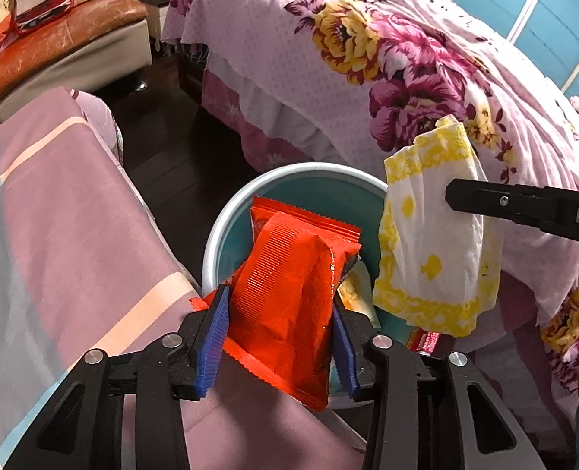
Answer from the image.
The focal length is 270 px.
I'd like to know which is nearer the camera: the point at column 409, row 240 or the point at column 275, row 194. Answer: The point at column 409, row 240
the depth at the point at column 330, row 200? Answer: Around 30.9 centimetres
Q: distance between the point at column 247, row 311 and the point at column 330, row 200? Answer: Around 22.3 centimetres
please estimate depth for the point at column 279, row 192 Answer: Around 27.1 centimetres
